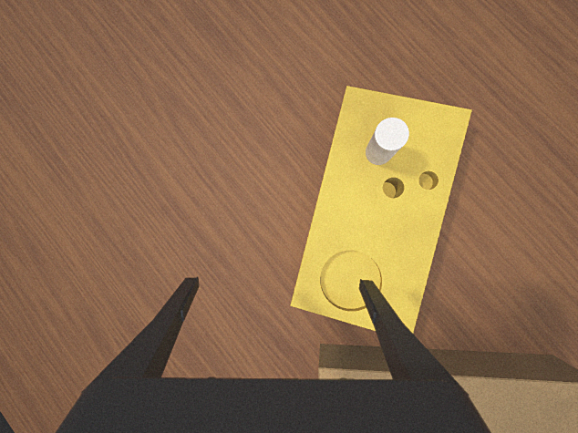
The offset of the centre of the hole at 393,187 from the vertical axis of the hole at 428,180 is 1 inch.
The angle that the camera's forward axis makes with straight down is 7°.
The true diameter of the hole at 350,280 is 2 inches.
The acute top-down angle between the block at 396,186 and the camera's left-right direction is 76°.
